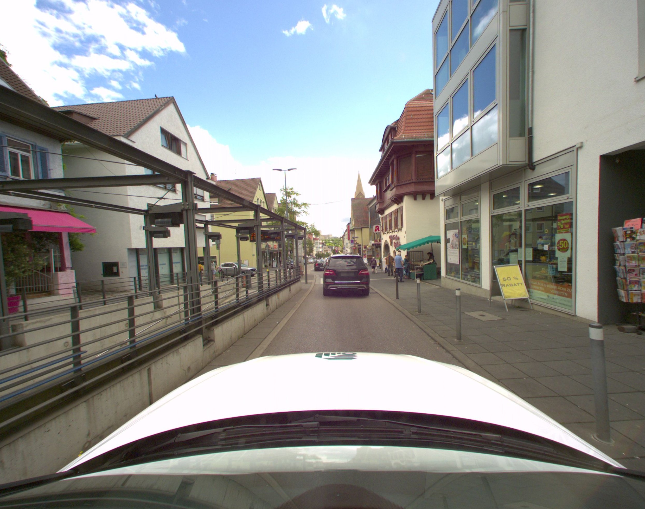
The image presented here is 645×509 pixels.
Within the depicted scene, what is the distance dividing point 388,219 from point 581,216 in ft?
61.5

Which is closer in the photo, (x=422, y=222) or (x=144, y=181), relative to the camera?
(x=144, y=181)

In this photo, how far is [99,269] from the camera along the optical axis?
1502cm

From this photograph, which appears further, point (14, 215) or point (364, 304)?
point (364, 304)

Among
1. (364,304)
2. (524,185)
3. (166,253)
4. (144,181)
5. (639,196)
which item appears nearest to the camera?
(144,181)

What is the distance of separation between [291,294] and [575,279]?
8207 mm

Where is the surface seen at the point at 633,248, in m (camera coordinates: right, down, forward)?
(5.22, -0.09, 4.00)

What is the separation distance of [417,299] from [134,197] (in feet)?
53.5

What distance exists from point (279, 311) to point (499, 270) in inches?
237

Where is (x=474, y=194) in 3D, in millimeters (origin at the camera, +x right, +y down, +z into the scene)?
(5226, -2033, 8468)

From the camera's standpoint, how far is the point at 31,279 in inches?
452

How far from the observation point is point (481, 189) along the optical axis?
26.1ft

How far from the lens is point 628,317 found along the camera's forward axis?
4.19 m

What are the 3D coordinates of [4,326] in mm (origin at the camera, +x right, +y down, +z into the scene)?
(-9051, 2023, 7574)

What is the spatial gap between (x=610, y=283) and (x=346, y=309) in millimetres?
5597

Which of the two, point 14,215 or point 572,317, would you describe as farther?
point 572,317

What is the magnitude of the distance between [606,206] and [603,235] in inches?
20.2

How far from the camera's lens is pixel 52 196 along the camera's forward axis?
4.71 metres

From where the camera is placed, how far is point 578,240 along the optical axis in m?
4.79

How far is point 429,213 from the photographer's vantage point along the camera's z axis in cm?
1699

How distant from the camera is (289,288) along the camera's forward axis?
967cm

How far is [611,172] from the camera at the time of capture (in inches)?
173

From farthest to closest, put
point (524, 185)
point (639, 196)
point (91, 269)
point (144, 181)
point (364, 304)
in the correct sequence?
point (91, 269), point (364, 304), point (524, 185), point (639, 196), point (144, 181)
